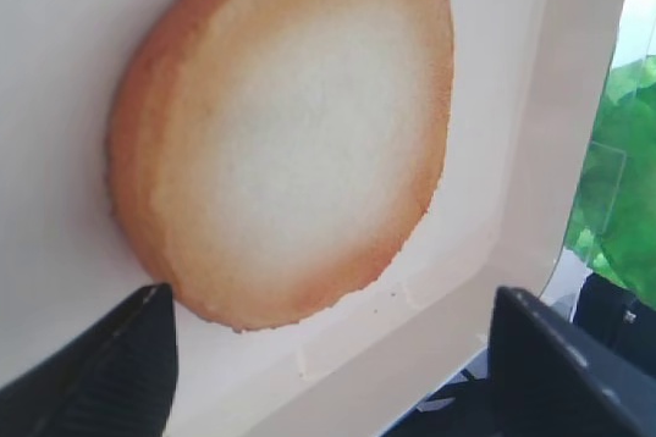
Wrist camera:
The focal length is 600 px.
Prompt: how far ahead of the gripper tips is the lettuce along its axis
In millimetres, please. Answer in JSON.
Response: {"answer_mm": 139}

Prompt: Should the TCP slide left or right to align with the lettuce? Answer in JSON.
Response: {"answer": "right"}

